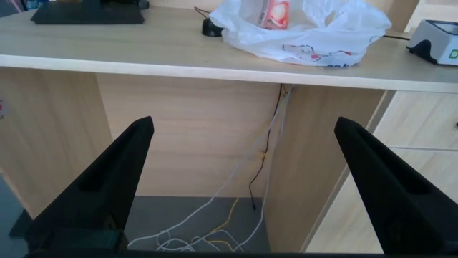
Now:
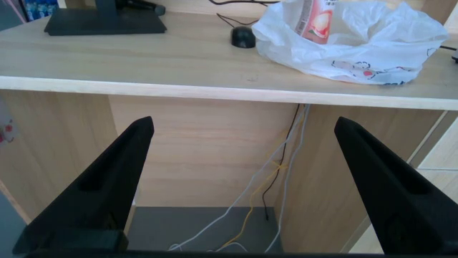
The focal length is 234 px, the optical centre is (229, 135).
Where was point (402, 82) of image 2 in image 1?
[345, 65]
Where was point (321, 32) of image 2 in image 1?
[279, 21]
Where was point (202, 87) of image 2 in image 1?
[161, 65]
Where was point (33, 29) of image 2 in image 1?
[23, 19]
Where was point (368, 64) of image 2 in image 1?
[311, 48]
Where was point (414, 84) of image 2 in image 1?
[358, 66]
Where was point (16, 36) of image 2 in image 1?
[5, 23]
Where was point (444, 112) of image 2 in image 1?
[385, 91]
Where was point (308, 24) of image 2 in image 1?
[267, 14]
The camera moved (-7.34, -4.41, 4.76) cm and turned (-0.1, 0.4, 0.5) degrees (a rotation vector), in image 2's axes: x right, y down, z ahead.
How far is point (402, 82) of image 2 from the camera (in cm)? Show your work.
In image 1: (345, 65)
Lens distortion: small
Corrected for the turn = (345, 65) rotated by (0.1, -0.4, -0.5) degrees = (342, 64)
Parallax in x = 342 − 402 = -60 px
Pixels from centre = 342 − 229 = 113 px
Depth = (focal length × move right − pixels from centre × move ahead) / parallax = (234 × (-7.34) − 113 × 4.76) / (-60) = (-1717.56 − 537.88) / (-60) = -2255.44 / (-60) = 37.6 cm
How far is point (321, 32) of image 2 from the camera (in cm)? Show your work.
In image 1: (279, 21)
Lens distortion: small
Corrected for the turn = (279, 21) rotated by (0.1, -0.4, -0.5) degrees = (276, 20)
Parallax in x = 276 − 321 = -45 px
Pixels from centre = 276 − 229 = 47 px
Depth = (focal length × move right − pixels from centre × move ahead) / parallax = (234 × (-7.34) − 47 × 4.76) / (-45) = (-1717.56 − 223.72) / (-45) = -1941.28 / (-45) = 43.1 cm
